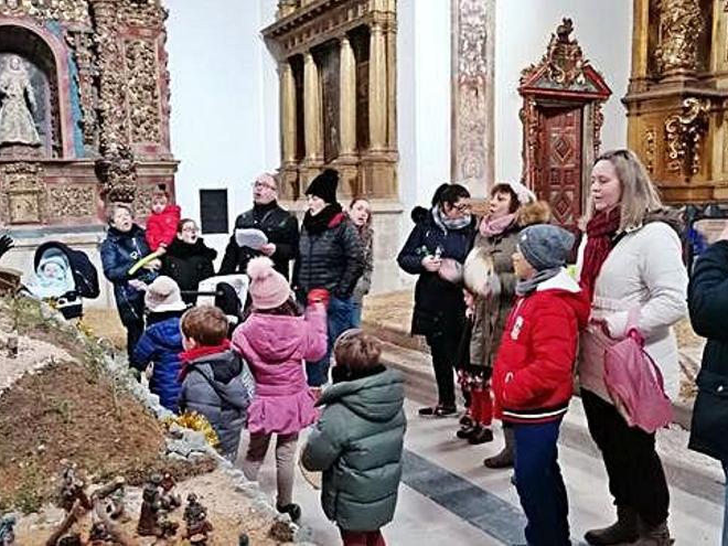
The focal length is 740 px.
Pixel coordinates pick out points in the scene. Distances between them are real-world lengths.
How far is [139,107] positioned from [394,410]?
9.40 metres

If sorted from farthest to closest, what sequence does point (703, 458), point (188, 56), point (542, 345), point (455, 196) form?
1. point (188, 56)
2. point (455, 196)
3. point (703, 458)
4. point (542, 345)

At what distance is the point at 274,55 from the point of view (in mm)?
12080

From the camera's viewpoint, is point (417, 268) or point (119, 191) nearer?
point (417, 268)

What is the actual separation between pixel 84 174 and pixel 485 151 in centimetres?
564

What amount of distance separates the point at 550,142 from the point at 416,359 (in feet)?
15.4

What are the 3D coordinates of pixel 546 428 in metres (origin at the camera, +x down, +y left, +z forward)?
(0.56, -0.66, 2.66)

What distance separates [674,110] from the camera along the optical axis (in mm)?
9133

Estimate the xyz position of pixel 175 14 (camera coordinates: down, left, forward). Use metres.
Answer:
(-3.93, 2.86, 11.38)

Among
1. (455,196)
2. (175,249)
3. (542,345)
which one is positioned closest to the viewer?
(542,345)

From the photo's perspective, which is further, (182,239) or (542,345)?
(182,239)

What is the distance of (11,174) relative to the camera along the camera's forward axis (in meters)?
10.1

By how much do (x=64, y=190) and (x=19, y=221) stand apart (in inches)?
28.7

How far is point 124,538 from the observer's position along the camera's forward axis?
2168 mm

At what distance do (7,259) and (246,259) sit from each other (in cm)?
586

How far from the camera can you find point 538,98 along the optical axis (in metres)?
9.36

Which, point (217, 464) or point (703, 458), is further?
point (703, 458)

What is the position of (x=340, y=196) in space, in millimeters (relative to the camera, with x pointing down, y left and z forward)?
(-1034, 321, 10108)

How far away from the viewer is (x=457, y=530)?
331 centimetres

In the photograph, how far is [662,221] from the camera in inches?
103

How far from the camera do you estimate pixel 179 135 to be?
1159 centimetres

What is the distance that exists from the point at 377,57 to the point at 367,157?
1202mm

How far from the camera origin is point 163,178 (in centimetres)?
1116
